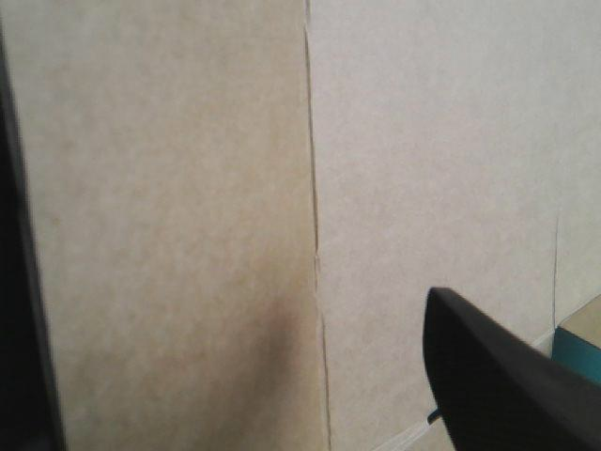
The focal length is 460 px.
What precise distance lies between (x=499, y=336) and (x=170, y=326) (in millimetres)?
69

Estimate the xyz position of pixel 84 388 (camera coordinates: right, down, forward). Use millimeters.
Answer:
(-35, 31, 78)

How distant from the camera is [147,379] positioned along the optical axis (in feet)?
0.324

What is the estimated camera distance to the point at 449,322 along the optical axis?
0.102 m

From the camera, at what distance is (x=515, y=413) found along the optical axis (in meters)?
0.076

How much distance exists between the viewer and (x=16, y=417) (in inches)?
2.61

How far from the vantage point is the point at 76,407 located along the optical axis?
0.073m

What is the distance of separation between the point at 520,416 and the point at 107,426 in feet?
0.226

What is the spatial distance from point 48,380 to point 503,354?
7.9cm

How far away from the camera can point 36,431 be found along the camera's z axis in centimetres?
6.3

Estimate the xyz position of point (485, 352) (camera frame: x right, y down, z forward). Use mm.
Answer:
(35, 28, 87)

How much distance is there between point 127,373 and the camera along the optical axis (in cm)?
9.1

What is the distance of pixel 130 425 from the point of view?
93mm

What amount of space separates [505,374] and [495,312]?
0.142 metres

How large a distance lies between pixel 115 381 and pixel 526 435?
0.230 feet

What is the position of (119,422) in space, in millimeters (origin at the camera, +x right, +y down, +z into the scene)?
(-33, 41, 87)

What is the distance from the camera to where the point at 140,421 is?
96 millimetres
